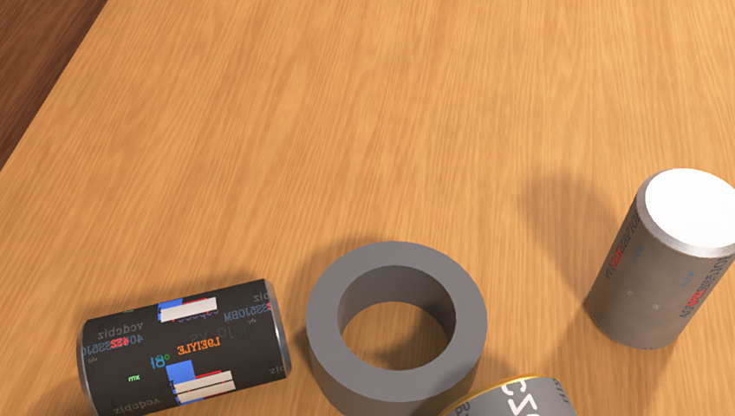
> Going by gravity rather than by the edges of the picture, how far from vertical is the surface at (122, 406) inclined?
About 16 degrees.
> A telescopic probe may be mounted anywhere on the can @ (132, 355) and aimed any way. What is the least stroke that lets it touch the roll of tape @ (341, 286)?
About 1.3 cm.
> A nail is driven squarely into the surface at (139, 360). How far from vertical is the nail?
About 29 degrees.
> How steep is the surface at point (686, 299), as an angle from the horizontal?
About 90 degrees.
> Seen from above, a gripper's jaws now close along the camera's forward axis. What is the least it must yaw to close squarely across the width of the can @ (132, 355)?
About 16 degrees.
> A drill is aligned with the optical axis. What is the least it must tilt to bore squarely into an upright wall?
About 52 degrees.
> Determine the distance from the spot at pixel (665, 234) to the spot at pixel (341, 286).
About 20.0 cm.
